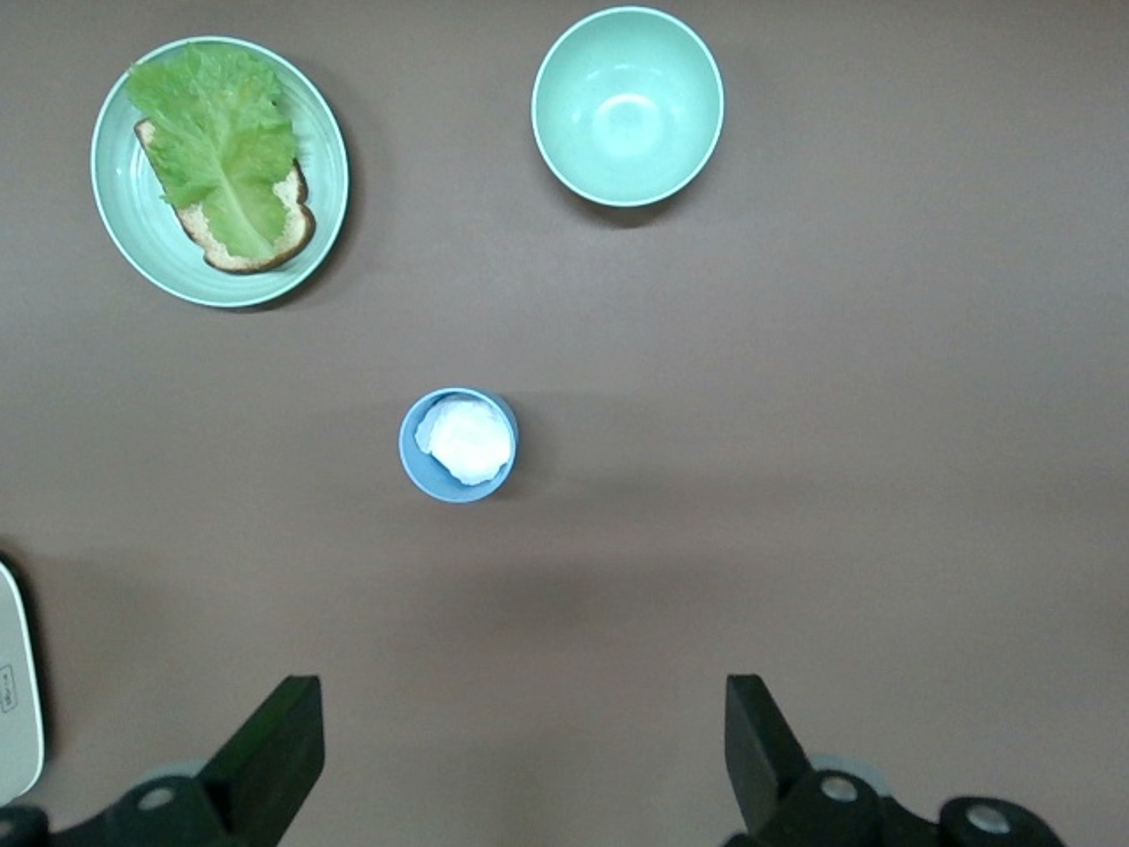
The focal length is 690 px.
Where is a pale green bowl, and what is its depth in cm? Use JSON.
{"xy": [628, 97], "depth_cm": 51.7}
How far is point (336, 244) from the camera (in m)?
0.547
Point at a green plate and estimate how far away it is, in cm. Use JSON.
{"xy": [143, 224], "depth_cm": 53.9}
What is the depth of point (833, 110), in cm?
52.3
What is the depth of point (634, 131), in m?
0.522
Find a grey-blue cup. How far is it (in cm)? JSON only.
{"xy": [429, 475], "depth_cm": 51.4}
